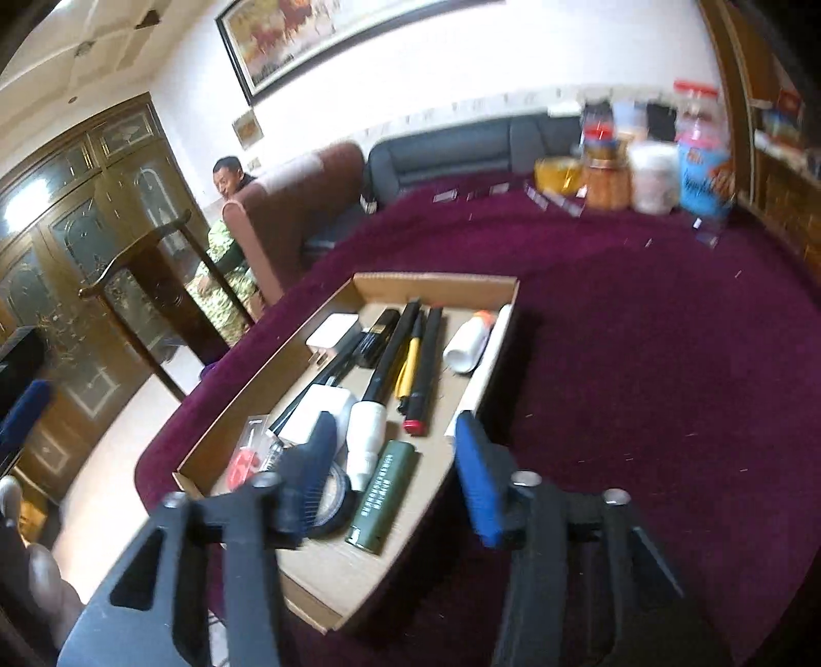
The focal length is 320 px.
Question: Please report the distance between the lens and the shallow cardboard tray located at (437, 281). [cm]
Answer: 31.4 cm

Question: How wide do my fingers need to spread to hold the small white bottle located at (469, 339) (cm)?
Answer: 2.8 cm

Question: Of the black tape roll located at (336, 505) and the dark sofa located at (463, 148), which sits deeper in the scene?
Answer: the dark sofa

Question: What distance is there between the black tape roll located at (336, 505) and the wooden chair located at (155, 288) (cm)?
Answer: 88.1 cm

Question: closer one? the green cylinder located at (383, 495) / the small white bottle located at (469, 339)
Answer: the green cylinder

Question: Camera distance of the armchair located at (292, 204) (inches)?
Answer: 54.1 in

